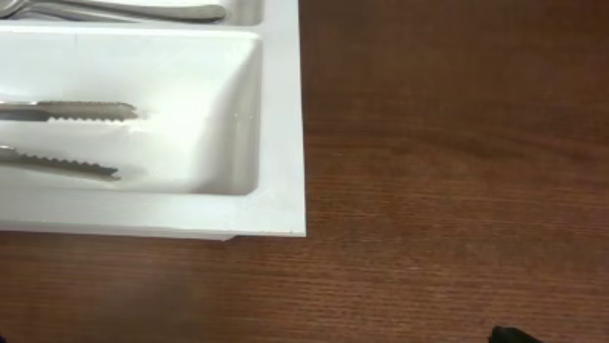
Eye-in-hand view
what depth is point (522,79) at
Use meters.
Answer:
The camera is 0.314 m from point (522,79).
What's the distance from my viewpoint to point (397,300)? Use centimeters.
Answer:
22.0 cm, roughly.
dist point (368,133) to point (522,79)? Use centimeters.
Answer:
approx 10.8 cm
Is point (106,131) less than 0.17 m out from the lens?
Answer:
no
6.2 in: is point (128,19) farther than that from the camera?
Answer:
yes
